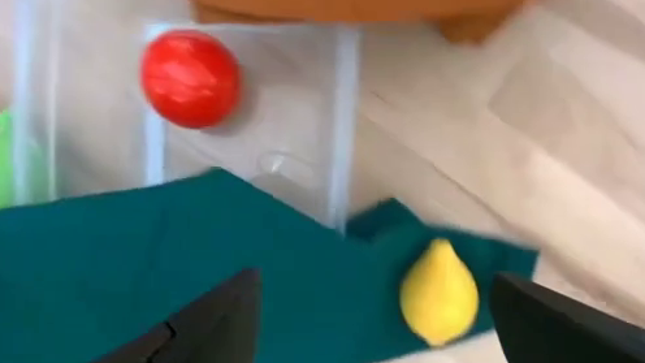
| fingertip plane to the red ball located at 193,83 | 14.3 cm |
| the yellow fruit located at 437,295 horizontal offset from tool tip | right 4.6 cm |
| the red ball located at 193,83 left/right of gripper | left |
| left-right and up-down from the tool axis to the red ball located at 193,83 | left 8.8 cm and up 4.4 cm |
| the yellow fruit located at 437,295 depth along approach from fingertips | 11.0 cm |
